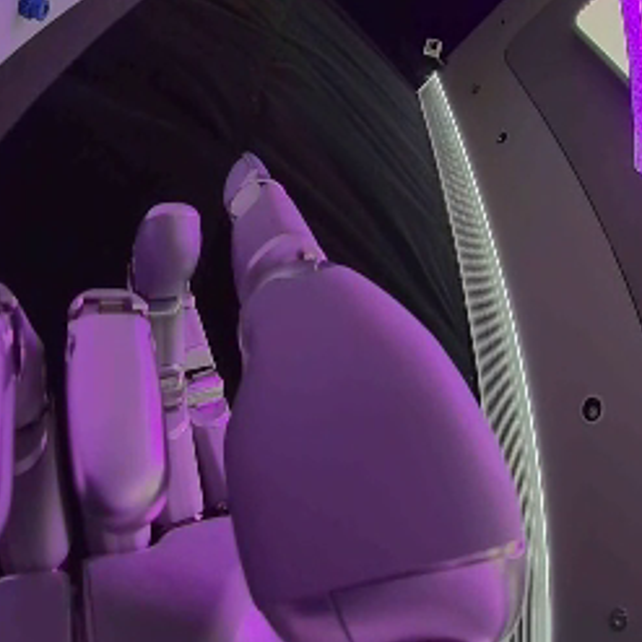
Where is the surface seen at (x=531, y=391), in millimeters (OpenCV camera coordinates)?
(874, 231, 1323)

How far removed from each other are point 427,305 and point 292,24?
128.8cm

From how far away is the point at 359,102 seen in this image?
1.70 metres

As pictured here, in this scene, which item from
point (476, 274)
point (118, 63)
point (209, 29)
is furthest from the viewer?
point (476, 274)

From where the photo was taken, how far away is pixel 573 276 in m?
1.35

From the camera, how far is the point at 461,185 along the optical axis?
206.3 centimetres

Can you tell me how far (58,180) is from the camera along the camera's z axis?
500mm

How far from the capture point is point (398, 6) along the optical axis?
251.2 centimetres

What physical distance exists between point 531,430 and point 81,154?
5.163 ft

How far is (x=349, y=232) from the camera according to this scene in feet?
3.67

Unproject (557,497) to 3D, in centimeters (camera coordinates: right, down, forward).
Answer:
(87.1, 50.4, 108.1)

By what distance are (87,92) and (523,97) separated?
2.37 meters

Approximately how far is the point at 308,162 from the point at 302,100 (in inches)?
12.46

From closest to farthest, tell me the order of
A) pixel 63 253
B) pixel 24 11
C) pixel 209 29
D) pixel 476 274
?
pixel 24 11
pixel 63 253
pixel 209 29
pixel 476 274

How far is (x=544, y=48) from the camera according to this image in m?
1.86

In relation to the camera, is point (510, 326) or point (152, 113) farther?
point (510, 326)

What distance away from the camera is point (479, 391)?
140.3 cm

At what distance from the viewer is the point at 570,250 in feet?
4.58

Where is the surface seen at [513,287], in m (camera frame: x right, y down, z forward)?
(0.929, -0.122, 1.573)

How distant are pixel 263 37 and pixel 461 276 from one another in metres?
1.32

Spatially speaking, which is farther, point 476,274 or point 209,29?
point 476,274

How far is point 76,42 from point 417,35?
10.386 ft
